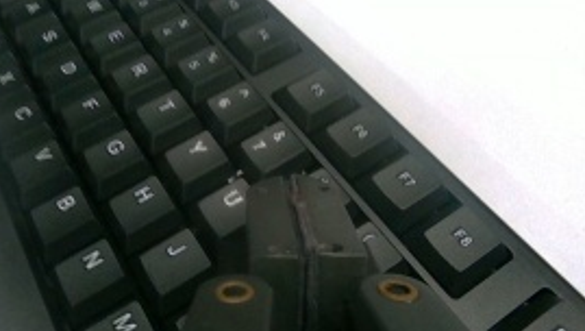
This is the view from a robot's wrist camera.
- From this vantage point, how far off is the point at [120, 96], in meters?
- Around 0.143 meters.
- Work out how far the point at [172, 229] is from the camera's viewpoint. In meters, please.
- Estimated at 0.117 meters.
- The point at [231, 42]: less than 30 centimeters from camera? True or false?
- True.
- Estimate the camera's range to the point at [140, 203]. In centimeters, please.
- Close to 12.0 centimeters.
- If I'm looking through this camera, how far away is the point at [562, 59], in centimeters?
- Depth: 18.3 centimeters.
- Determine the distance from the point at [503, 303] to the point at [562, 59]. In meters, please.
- approx 0.113 meters
